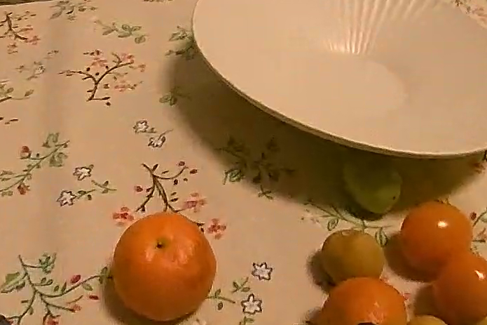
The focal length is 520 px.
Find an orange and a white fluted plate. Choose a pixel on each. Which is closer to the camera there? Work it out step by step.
Orange: pixel (163, 263), depth: about 19.6 cm
White fluted plate: pixel (366, 60), depth: about 33.4 cm
Comparison: 19.6 < 33.4
Closer: orange
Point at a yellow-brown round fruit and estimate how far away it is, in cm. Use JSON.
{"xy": [350, 254], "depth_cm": 21.2}
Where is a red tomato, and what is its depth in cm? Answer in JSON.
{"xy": [467, 286], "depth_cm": 19.0}
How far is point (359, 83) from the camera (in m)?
0.316
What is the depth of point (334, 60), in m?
0.332
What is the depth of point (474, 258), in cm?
19.6
